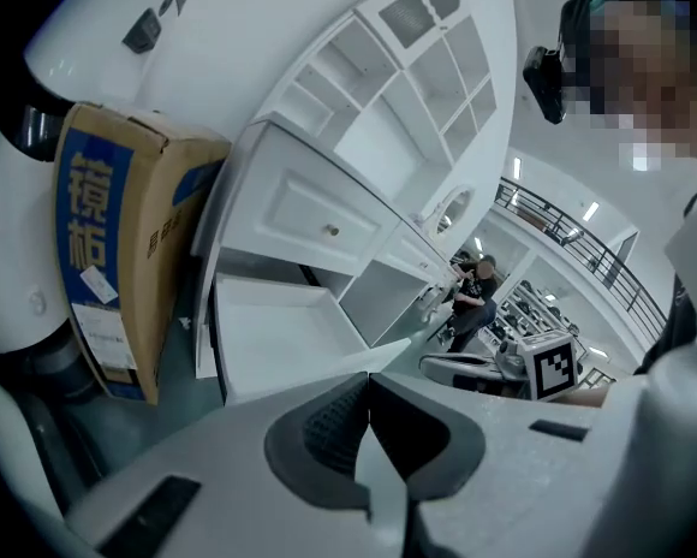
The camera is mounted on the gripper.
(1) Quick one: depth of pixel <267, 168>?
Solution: 10.0 in
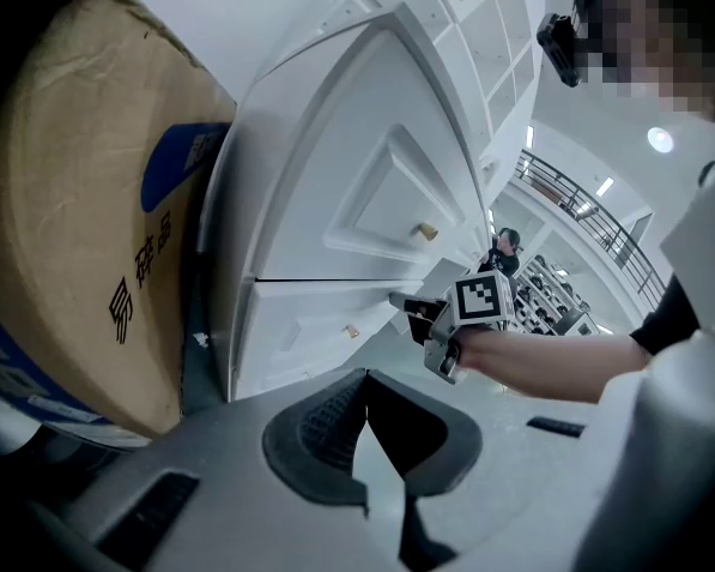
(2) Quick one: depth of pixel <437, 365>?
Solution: 9.7 in
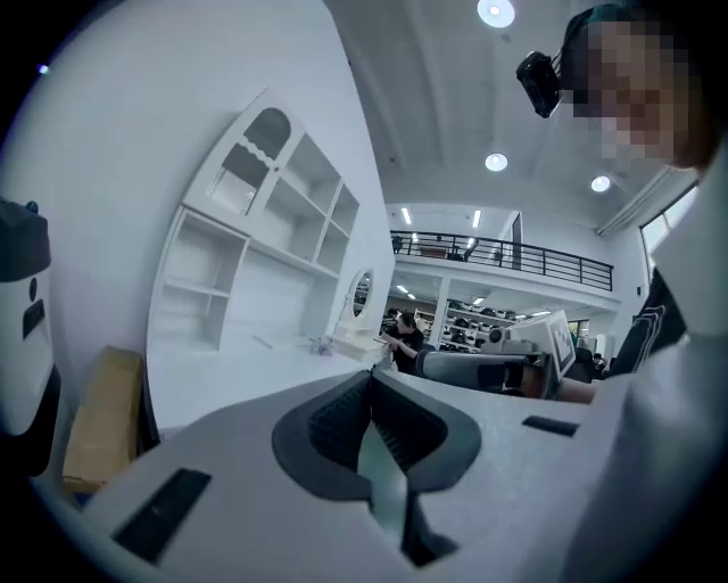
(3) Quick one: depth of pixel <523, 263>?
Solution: 136.5 in
